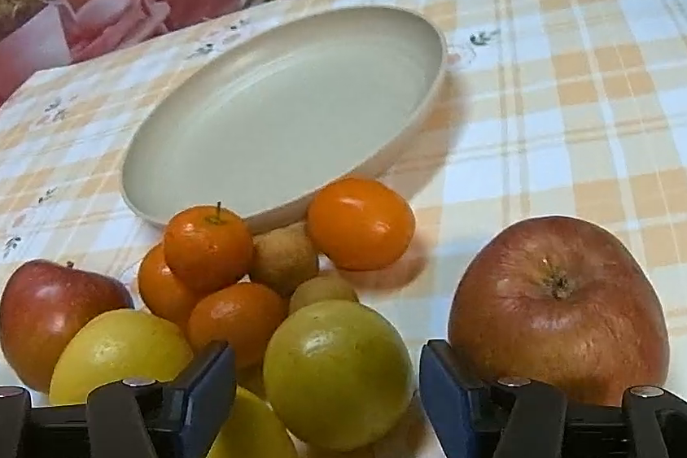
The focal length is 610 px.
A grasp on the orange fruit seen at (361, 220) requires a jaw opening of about 1.6 inches.
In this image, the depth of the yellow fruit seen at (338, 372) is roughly 6.6 inches.
